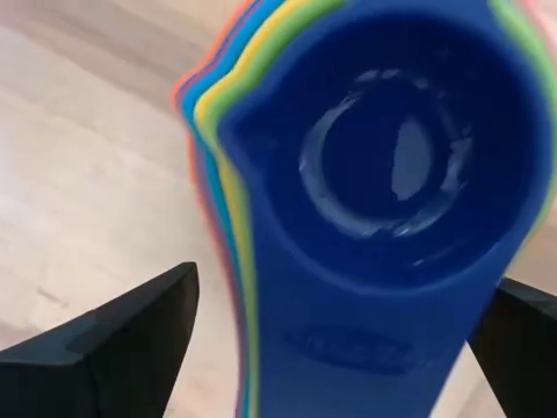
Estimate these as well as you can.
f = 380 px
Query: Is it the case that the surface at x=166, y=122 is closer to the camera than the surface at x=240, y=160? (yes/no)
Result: no
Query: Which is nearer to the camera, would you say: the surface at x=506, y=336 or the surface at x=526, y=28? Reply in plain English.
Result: The closer one is the surface at x=506, y=336.
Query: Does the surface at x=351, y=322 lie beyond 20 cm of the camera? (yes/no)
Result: no
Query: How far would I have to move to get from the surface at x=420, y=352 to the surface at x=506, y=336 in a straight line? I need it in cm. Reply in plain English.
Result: They're about 2.4 cm apart.
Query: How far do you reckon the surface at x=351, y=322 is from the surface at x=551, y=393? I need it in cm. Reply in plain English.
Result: 4.0 cm or so.
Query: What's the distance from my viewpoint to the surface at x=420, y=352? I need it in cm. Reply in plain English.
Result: Roughly 7.3 cm from the viewpoint.
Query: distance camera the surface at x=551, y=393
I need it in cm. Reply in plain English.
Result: I'd say 6.9 cm.
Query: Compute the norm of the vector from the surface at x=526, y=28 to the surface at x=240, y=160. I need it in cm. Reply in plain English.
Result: Around 12.0 cm.
